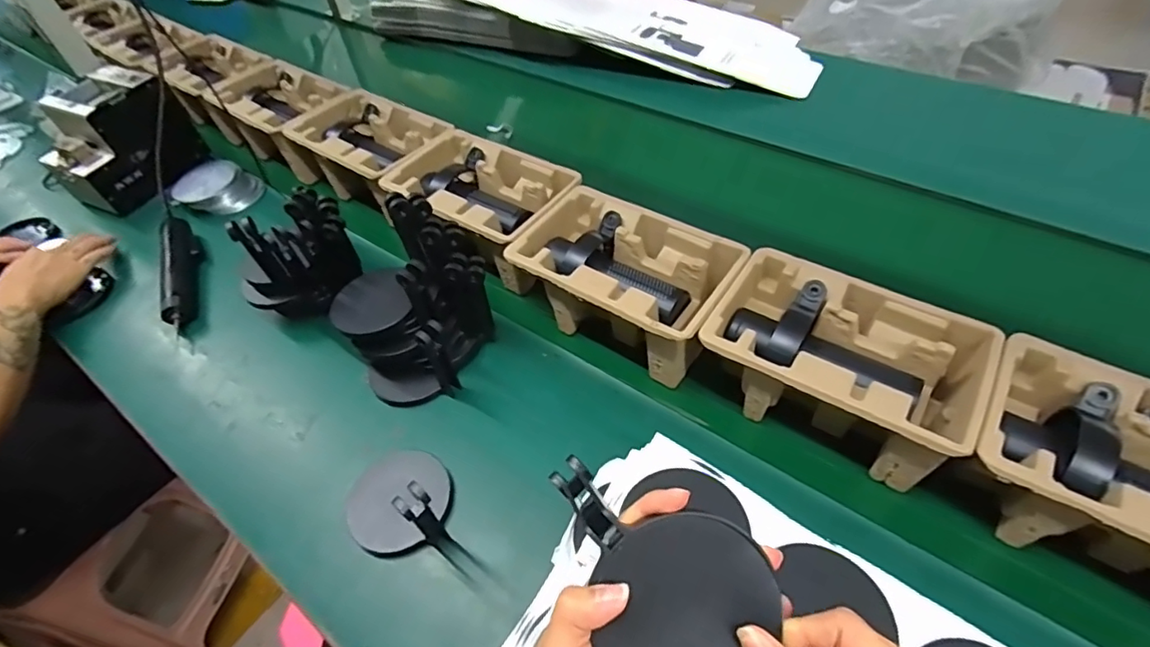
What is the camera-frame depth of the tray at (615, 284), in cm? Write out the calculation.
Edge pixels: (505, 248), (701, 348)
Actual size parallel to the image plane ~ 25.0 cm
Size in pixels = sqrt((701 - 505)**2 + (348 - 248)**2) = 220 px
Focal length ~ 550 px
Distance = focal length * actual size / size in pixels = 550 * 25.0 / 220 = 62.5 cm
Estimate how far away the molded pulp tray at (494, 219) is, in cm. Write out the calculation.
Edge pixels: (378, 183), (581, 177)
Actual size parallel to the image plane ~ 26.5 cm
Size in pixels = sqrt((581 - 378)**2 + (183 - 177)**2) = 203 px
Distance = focal length * actual size / size in pixels = 550 * 26.5 / 203 = 71.8 cm
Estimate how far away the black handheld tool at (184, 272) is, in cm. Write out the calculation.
Edge pixels: (182, 219), (180, 329)
Actual size parallel to the image plane ~ 15.2 cm
Size in pixels = sqrt((182 - 180)**2 + (329 - 219)**2) = 110 px
Distance = focal length * actual size / size in pixels = 550 * 15.2 / 110 = 76.0 cm
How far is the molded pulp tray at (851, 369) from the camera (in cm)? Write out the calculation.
Edge pixels: (702, 325), (982, 424)
Actual size parallel to the image plane ~ 28.4 cm
Size in pixels = sqrt((982 - 702)**2 + (424 - 325)**2) = 297 px
Distance = focal length * actual size / size in pixels = 550 * 28.4 / 297 = 52.6 cm
